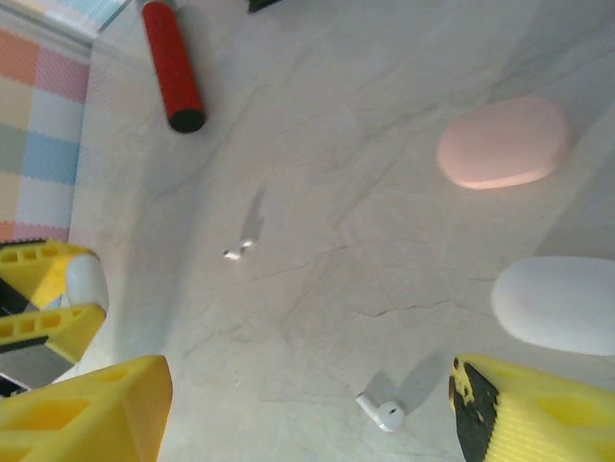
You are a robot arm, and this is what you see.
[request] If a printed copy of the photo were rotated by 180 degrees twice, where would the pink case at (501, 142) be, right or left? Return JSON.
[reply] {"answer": "right"}
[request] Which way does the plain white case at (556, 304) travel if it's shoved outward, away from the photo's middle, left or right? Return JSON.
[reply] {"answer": "right"}
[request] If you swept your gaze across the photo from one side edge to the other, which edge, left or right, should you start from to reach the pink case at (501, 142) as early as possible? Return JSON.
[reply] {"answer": "right"}
